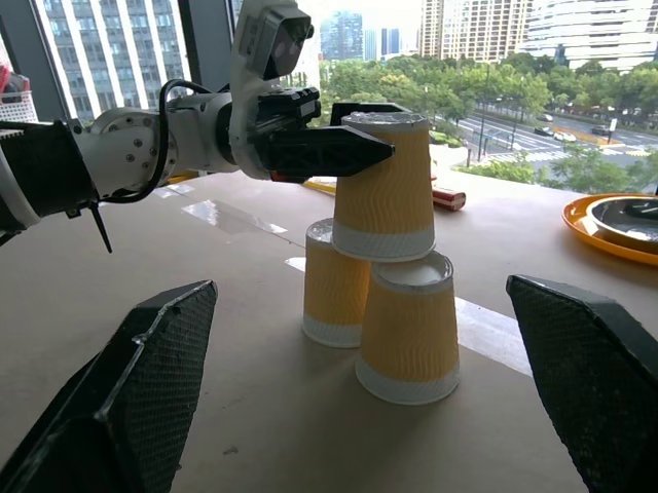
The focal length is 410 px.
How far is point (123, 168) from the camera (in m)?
0.294
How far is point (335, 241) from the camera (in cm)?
27.6
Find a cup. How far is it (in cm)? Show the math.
Location: (407, 362)
Edges: (402, 263), (409, 404)
Span in pixels = √((409 − 402)² + (404 − 263)²) = 141 px
True span ≈ 9.1 cm
Distance = focal length × true span / span in pixels = 410 × 9.1 / 141 = 26.5 cm
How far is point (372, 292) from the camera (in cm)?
27.2
